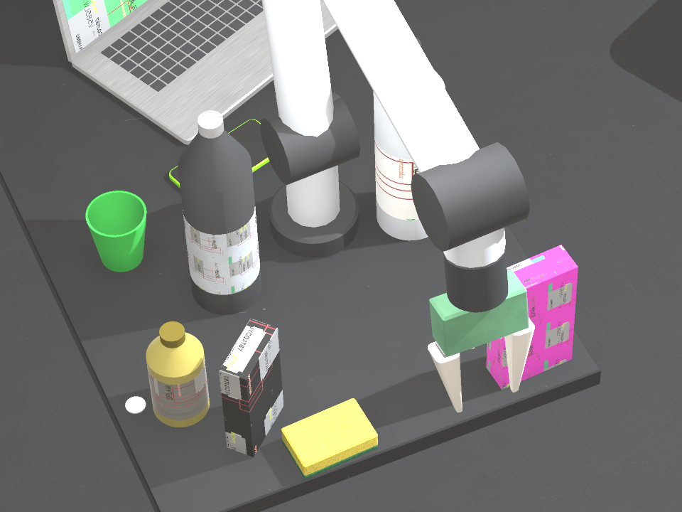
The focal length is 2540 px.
In this image, the depth of the bottle @ (219,219) is roughly 10 ft.
From the bottle @ (219,219) to the sponge @ (329,438) it is 1 ft.
The box @ (251,387) and the point at (643,80) sit about 6 ft from each other.
As the crow flies, the point at (421,40) to the cup @ (118,229) is 5 ft.
